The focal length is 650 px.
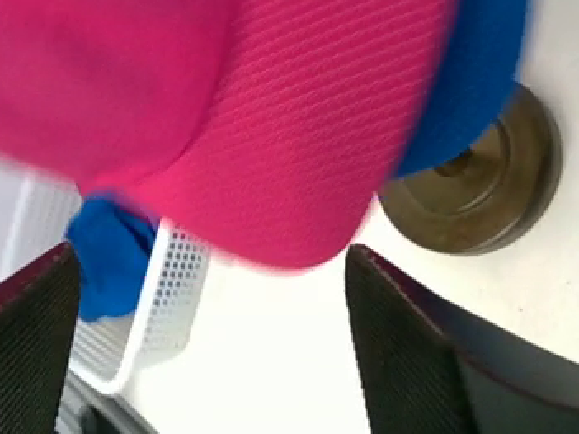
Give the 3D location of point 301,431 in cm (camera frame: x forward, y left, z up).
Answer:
(62.9, -0.9, -20.2)

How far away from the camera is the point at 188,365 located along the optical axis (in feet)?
2.44

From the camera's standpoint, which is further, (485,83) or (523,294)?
(523,294)

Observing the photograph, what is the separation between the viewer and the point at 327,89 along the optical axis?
22.6 centimetres

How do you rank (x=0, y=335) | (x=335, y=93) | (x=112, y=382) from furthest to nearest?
1. (x=112, y=382)
2. (x=335, y=93)
3. (x=0, y=335)

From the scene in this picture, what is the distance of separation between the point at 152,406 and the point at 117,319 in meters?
0.12

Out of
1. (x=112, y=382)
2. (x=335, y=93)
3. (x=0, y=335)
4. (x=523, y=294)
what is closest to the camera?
(x=0, y=335)

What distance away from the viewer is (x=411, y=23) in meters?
0.22

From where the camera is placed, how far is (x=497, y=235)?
518mm

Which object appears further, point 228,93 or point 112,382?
point 112,382

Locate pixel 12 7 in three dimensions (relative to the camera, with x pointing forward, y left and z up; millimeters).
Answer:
(224, 102, 77)

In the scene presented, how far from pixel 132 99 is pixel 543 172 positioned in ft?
1.19

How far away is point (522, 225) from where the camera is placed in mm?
513

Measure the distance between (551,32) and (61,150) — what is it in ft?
1.40

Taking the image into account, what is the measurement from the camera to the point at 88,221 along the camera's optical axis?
76.3cm

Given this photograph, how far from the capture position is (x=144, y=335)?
2.169ft

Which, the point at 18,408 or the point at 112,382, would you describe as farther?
the point at 112,382

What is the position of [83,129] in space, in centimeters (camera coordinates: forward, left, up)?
(25.4, 8.4, 3.6)

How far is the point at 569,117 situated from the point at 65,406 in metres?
0.73

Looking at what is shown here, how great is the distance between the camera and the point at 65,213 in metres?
0.91

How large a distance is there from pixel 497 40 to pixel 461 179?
0.981 feet

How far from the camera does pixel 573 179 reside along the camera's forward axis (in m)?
0.51

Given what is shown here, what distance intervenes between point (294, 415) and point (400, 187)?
242mm
